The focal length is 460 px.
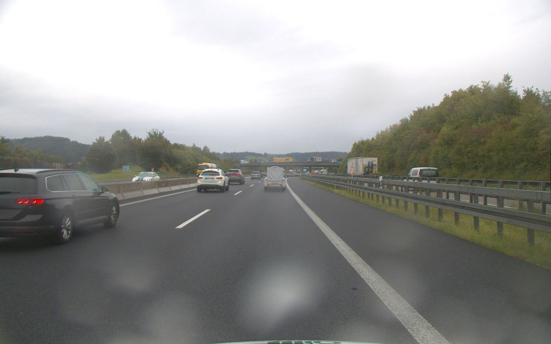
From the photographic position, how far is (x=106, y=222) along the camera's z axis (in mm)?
11580

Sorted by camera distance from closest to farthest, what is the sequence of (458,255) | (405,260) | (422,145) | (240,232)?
(405,260) < (458,255) < (240,232) < (422,145)

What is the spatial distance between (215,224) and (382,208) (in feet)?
30.8

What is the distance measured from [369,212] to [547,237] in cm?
784

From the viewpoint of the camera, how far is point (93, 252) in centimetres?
851

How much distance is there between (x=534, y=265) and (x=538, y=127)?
38.4m

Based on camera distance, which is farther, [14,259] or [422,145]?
[422,145]

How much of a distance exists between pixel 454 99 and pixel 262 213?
7109cm

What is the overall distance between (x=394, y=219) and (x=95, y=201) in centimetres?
912

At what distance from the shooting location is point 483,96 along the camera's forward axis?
57.2 metres

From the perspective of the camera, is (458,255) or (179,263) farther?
(458,255)

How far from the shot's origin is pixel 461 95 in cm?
7704

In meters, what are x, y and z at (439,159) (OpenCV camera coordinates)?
(21.70, -1.25, 62.94)

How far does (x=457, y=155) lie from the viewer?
54890mm

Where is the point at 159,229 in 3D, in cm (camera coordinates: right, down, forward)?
(-308, 148, 1185)

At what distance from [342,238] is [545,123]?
3732 cm

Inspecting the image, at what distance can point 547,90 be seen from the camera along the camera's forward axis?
155ft

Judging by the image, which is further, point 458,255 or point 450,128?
point 450,128

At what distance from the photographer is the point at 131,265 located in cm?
748

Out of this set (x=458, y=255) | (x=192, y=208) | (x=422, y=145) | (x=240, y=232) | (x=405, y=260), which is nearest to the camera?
(x=405, y=260)

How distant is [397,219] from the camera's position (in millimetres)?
14981

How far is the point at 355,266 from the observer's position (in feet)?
24.7

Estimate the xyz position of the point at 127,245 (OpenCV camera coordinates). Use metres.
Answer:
(-3.00, 1.43, 9.12)
